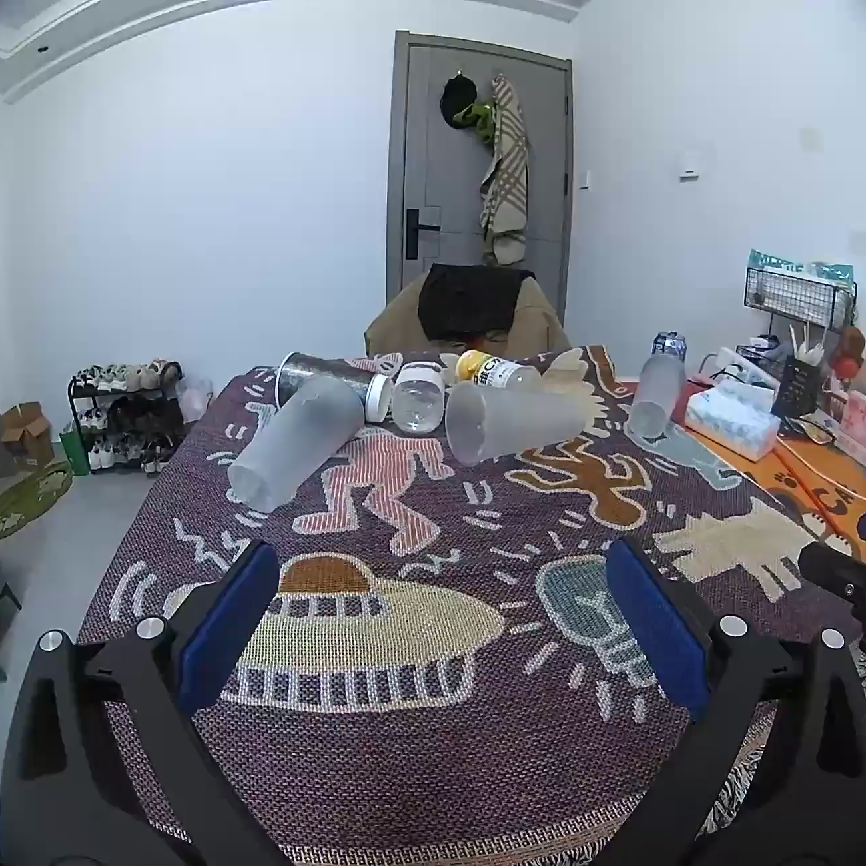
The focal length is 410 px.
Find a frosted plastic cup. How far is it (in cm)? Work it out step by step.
Position in the image: (324, 413)
Opposite edges: (270, 419), (319, 467)
Apparent size = √((319 - 270)² + (467 - 419)²) = 69 px
Actual size ≈ 6.8 cm
Depth = focal length · actual size / apparent size = 410 · 6.8 / 69 = 40.4 cm
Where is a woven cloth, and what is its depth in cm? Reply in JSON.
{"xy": [441, 689], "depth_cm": 19.9}
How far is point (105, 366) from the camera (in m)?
1.586
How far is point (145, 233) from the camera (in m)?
1.392
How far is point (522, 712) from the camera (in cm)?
18.5
